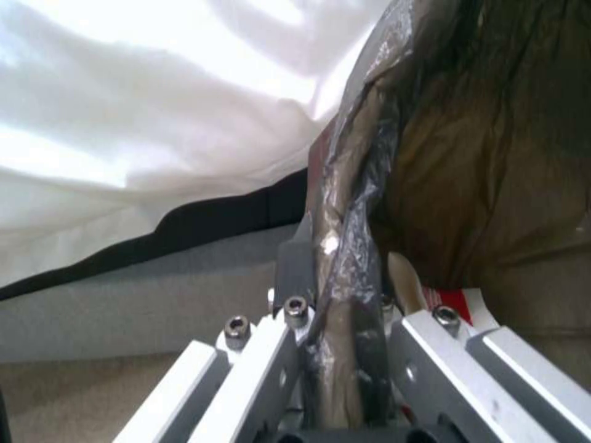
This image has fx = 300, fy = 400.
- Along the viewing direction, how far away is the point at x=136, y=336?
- 18.8 inches
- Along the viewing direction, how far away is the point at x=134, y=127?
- 9.0 inches
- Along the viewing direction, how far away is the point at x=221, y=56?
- 8.5 inches
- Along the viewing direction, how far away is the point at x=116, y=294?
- 16.6 inches
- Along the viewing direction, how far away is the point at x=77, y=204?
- 10.2 inches
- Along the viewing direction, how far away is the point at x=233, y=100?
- 9.3 inches
